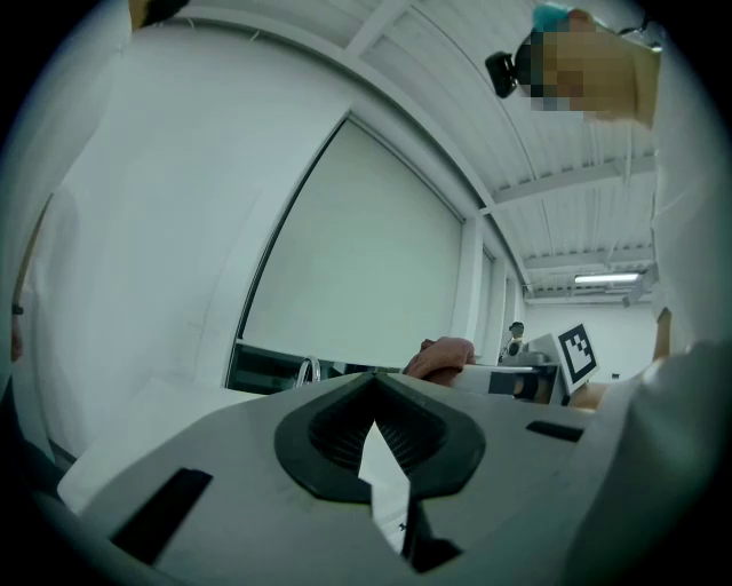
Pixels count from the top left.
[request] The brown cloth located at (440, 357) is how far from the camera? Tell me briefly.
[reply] The depth of the brown cloth located at (440, 357) is 148 mm.
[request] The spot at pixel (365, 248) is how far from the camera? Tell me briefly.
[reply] The depth of the spot at pixel (365, 248) is 1004 mm.
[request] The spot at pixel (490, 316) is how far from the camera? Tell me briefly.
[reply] The depth of the spot at pixel (490, 316) is 2103 mm.
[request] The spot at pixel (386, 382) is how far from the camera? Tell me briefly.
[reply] The depth of the spot at pixel (386, 382) is 95 mm.
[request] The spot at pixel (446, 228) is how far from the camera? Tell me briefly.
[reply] The depth of the spot at pixel (446, 228) is 1552 mm.
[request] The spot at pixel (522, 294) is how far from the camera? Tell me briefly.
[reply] The depth of the spot at pixel (522, 294) is 2953 mm.
